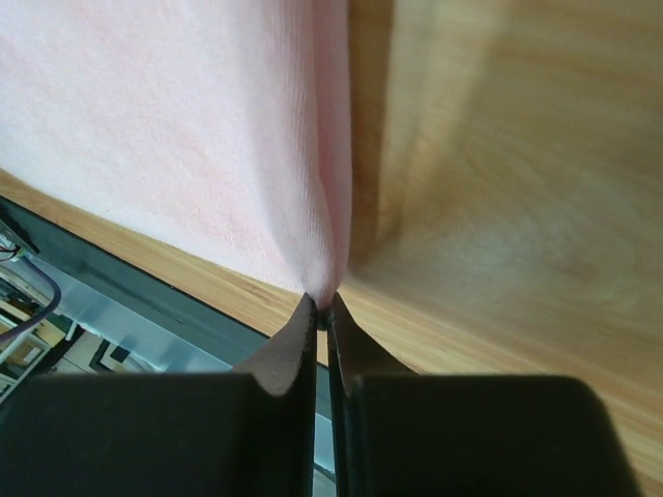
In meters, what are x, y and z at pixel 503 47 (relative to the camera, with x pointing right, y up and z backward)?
(0.029, 0.032, -0.064)

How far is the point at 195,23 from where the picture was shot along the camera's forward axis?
8.9 cm

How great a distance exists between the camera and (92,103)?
0.459 feet

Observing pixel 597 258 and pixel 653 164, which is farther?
pixel 597 258

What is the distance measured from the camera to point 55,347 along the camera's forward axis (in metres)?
3.781

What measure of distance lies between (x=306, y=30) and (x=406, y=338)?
0.410ft

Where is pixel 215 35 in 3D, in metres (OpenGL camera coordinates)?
(-0.025, 0.047, -0.088)

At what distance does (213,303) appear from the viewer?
26.3 cm

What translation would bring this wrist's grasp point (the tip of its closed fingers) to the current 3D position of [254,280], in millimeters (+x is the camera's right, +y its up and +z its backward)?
(-34, 4, -47)

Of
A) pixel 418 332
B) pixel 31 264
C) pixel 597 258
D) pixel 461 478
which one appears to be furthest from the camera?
pixel 31 264

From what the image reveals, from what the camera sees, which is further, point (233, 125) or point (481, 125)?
point (233, 125)

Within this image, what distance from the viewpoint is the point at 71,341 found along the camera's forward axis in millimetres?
3832

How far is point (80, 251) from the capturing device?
31.7 centimetres

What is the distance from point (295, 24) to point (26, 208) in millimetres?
326

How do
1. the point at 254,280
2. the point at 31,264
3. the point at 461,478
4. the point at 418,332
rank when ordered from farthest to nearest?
the point at 31,264 > the point at 254,280 > the point at 418,332 > the point at 461,478

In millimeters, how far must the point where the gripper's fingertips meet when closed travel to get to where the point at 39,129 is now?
152

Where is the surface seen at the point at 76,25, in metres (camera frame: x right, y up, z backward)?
(-0.070, 0.062, -0.111)

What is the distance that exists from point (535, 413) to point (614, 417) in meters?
0.139

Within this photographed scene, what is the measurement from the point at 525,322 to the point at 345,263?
2.25 inches

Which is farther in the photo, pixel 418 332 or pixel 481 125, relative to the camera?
pixel 418 332

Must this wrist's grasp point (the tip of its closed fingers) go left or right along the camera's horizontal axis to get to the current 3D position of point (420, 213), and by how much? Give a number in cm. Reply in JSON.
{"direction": "right", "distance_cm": 2.5}

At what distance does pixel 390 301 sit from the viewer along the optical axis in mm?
148

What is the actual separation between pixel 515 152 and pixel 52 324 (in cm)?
474.2

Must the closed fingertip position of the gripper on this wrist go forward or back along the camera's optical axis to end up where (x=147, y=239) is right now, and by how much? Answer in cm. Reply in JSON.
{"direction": "forward", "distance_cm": 7.8}

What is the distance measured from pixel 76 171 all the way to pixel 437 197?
0.595ft

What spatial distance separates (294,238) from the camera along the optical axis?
0.130 metres

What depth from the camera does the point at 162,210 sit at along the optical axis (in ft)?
0.590
